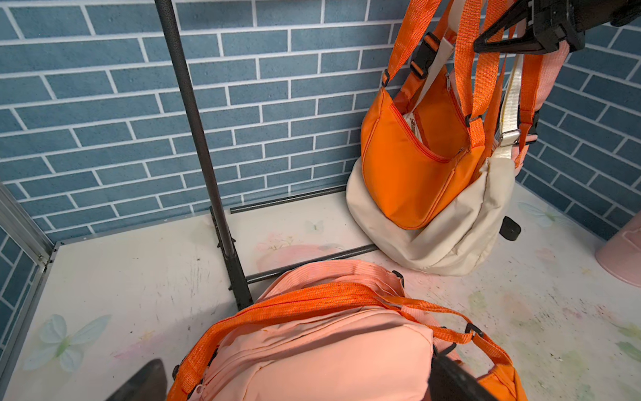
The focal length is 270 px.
Query: How far does the camera sit from the spot at pixel (317, 197)? Give it in cm. Use a full sentence.
Result: The picture puts the spot at pixel (317, 197) at a depth of 67.3 cm.
Query: Now determine: the spot at pixel (512, 40) or the spot at pixel (597, 297), which is farther from the camera? Use a full sentence.
Result: Between the spot at pixel (512, 40) and the spot at pixel (597, 297), the greater distance from the camera belongs to the spot at pixel (597, 297).
Query: What's the camera depth reading for the spot at pixel (123, 272)? Give it in cm. Answer in a sentence.
Result: The camera's distance to the spot at pixel (123, 272) comes out to 47.5 cm.
Query: Is the spot at pixel (18, 345) set back farther from the camera than the spot at pixel (153, 232)? Answer yes or no.
Result: No.
